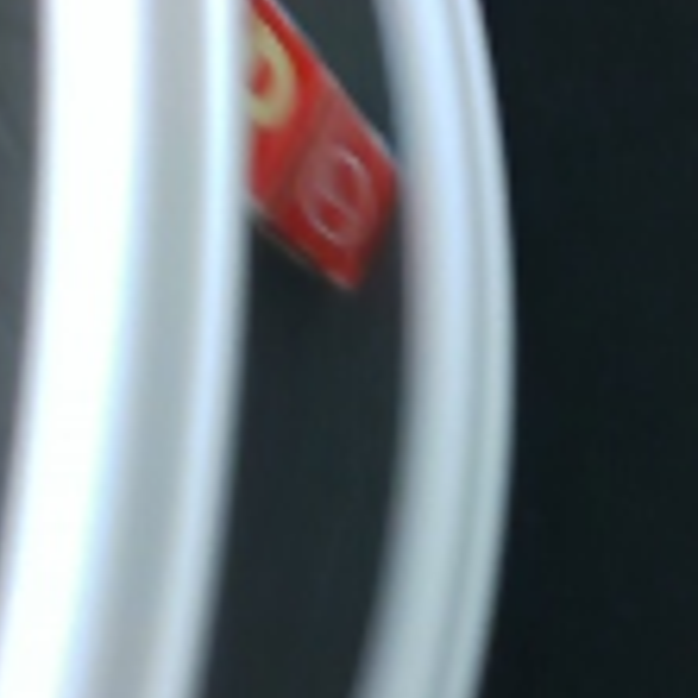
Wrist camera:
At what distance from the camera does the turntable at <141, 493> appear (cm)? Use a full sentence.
Relative to the camera, the turntable at <141, 493> sits at a depth of 16.5 centimetres.
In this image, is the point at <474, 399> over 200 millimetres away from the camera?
Yes.
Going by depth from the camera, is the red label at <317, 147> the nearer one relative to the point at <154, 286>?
No.
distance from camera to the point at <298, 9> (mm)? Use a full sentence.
The distance between the lens and the point at <298, 9> is 315 millimetres.
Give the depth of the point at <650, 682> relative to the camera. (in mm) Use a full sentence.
Along the camera's viewing axis, the point at <650, 682> is 309 millimetres out.
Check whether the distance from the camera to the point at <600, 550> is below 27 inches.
Yes.
